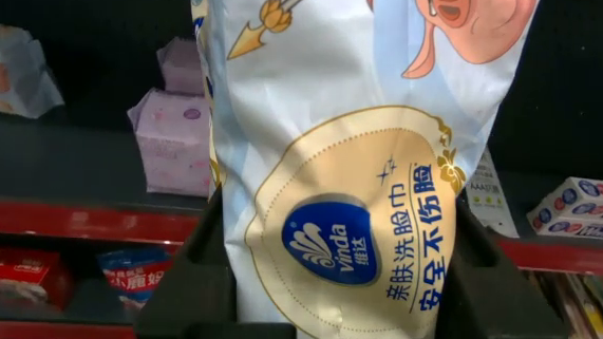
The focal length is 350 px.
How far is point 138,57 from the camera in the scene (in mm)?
591

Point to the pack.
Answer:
(355, 143)

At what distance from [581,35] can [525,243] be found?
0.35m

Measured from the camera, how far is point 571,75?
0.58 metres

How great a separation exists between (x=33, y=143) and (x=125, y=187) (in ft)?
0.51

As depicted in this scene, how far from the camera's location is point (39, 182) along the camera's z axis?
1.381 feet

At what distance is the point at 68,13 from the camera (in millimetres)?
540

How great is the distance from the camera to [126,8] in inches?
21.15

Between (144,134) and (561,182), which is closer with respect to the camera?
(144,134)

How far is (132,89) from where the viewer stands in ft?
1.86

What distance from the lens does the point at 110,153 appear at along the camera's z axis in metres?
0.47

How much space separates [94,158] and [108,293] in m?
0.42

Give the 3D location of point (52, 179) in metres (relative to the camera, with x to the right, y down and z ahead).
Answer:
(-0.313, 0.012, 0.427)

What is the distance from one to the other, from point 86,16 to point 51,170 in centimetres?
26.7

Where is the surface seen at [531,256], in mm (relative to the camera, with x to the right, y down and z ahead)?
(307, 116, 457)

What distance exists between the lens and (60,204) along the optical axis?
15.97 inches

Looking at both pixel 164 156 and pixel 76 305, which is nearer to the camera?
pixel 164 156
